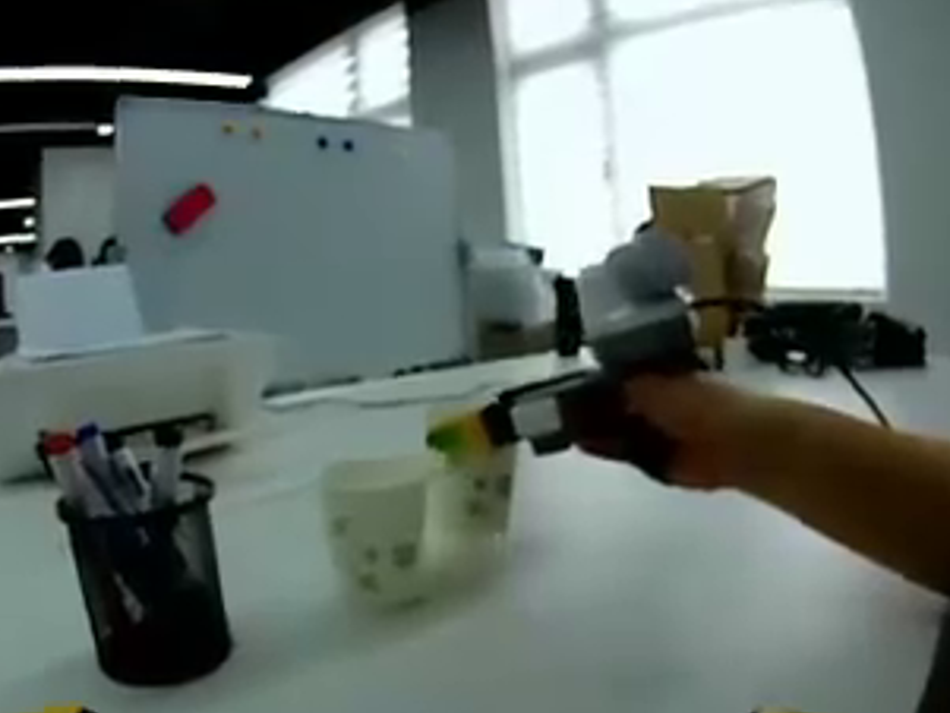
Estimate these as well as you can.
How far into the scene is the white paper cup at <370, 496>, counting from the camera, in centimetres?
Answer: The white paper cup at <370, 496> sits about 37.8 cm away.
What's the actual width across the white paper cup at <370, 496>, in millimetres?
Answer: About 59 mm across.
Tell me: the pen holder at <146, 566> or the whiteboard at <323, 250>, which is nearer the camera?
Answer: I'd say the pen holder.
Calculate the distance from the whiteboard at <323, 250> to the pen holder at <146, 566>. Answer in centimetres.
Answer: The distance is about 119.4 cm.
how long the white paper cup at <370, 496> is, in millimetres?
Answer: Approximately 96 mm.
